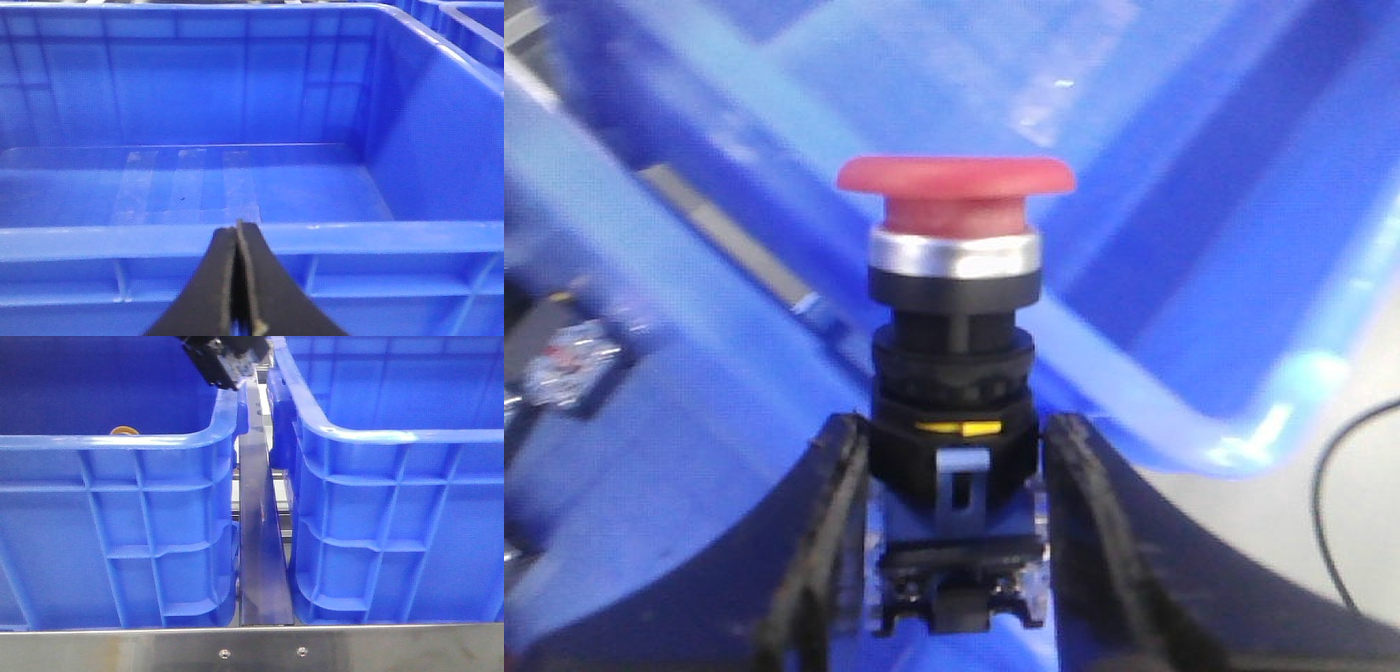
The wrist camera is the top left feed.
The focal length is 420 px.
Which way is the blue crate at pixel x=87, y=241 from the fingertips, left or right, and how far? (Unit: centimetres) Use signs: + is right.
-5.2
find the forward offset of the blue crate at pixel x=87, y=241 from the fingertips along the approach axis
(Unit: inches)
1.1
